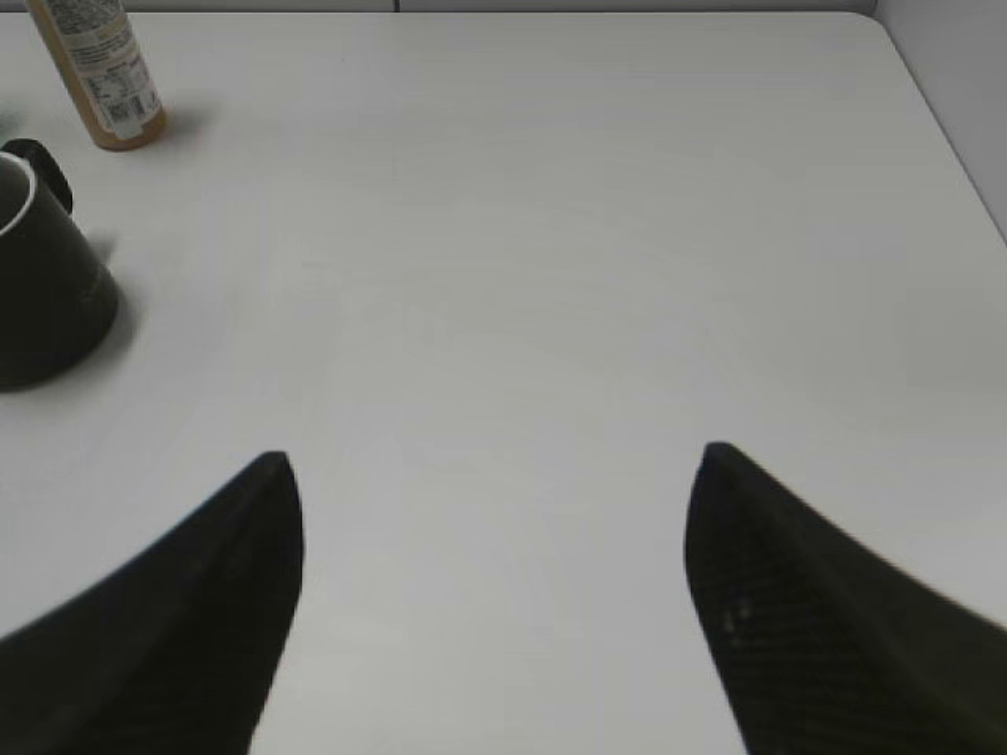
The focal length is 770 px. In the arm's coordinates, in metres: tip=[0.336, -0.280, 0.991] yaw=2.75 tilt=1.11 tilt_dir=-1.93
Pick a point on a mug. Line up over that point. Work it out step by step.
Mug: at (40, 293)
Where the gripper would land: below the picture
Offset right in the picture ≈ -0.220 m
Offset up in the picture ≈ 0.199 m
Picture right, in the arm's axes = (cos(yaw), sin(yaw)) = (cos(2.75), sin(2.75)) = (-0.924, 0.382)
Picture up, in the arm's axes = (-sin(yaw), cos(yaw)) = (-0.382, -0.924)
Move = offset right × picture right + offset up × picture up = -0.220 × (-0.924, 0.382) + 0.199 × (-0.382, -0.924) = (0.127, -0.268) m
Target = tip + move = (0.336, -0.280) + (0.127, -0.268) = (0.463, -0.548) m
Length of the move = √(0.127² + (-0.268)²) = 0.297 m
Lined up to begin with (within 0.02 m)? 0.297 ≥ 0.02, so no
